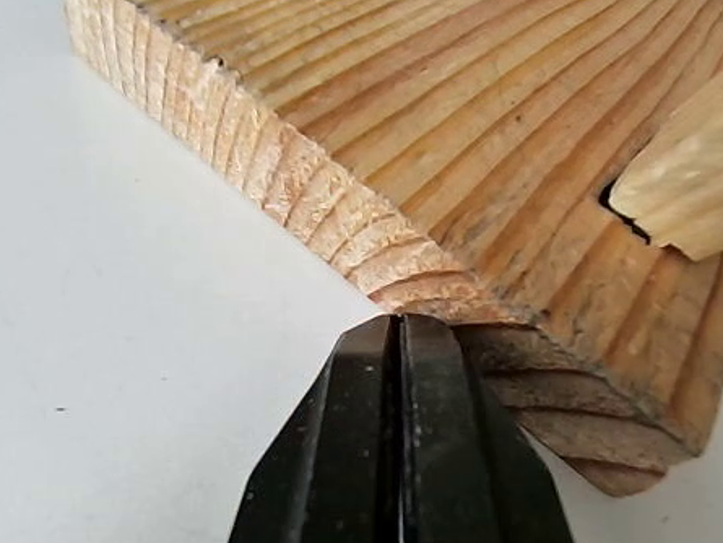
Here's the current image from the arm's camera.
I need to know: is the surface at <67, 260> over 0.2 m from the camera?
no
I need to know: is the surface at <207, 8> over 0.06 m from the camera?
yes
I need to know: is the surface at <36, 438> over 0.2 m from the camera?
no
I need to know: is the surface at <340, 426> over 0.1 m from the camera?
no
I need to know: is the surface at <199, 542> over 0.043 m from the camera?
yes
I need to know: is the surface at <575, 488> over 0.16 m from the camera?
no
